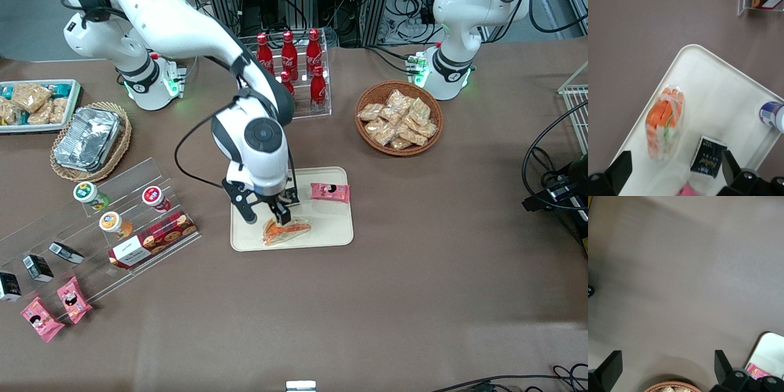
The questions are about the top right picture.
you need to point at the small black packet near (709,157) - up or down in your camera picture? In the wrist camera frame, the gripper points at the small black packet near (709,157) by going down.
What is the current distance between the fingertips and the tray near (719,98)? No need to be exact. The straight-line distance between the gripper tips and the tray near (719,98) is 0.19m.
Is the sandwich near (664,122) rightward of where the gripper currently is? No
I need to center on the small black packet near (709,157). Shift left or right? Relative to the end effector, the small black packet near (709,157) falls on the right.
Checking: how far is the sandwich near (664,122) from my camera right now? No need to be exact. In this image, the depth of the sandwich near (664,122) is roughly 0.22m.
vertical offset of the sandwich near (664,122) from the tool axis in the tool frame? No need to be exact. The vertical component of the sandwich near (664,122)'s offset from the gripper axis, in the wrist image, is 0.01m up.
